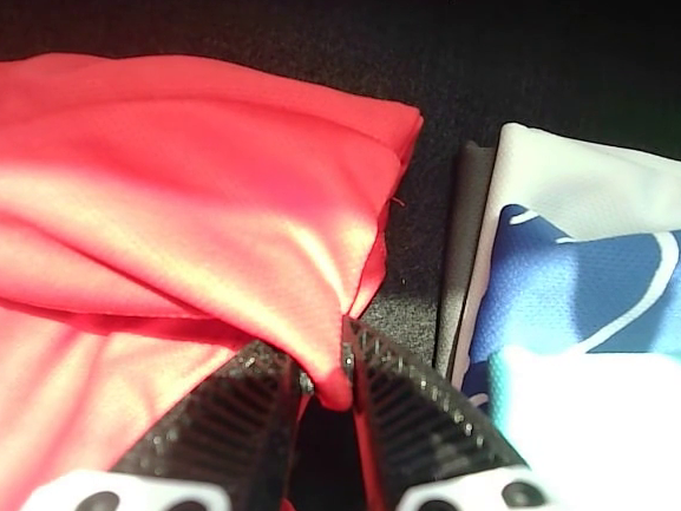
Which is nearest the camera out of the point at (529, 0) and the point at (316, 364)? Format: JSON
=> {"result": "point at (316, 364)"}
What distance is the point at (292, 23) from the camera at? Answer in millimetres. Format: JSON
=> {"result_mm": 171}
For this image, determine the depth of the point at (465, 235). Answer in millimetres. Format: JSON
=> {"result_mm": 169}
From this vantage point, how far off is the point at (26, 421)? Answer in millimetres. Format: JSON
=> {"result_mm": 140}
In this picture, how far from the camera is the point at (309, 241)? Answer in millimetres. Format: JSON
=> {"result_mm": 130}
Find the distance between the point at (544, 261) and the point at (465, 235). Answer in millimetres. Format: JSON
=> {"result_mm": 40}
What's the camera depth reading for the point at (544, 261)? Answer in millimetres. Format: JSON
=> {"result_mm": 132}
